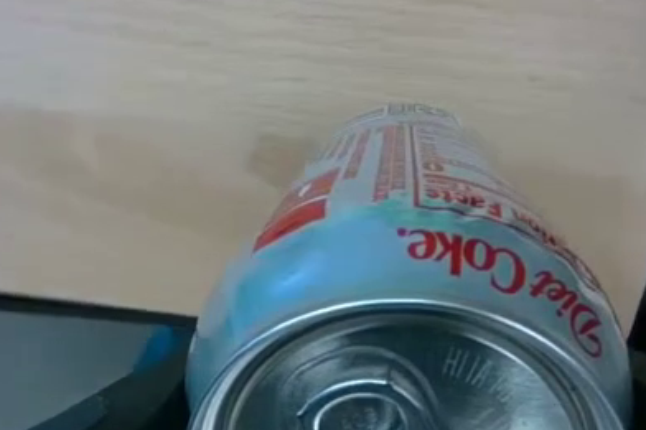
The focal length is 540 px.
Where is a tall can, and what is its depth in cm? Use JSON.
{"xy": [407, 381], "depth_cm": 6.8}
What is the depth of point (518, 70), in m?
0.173
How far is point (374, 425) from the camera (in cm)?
7.1
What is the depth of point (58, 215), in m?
0.193
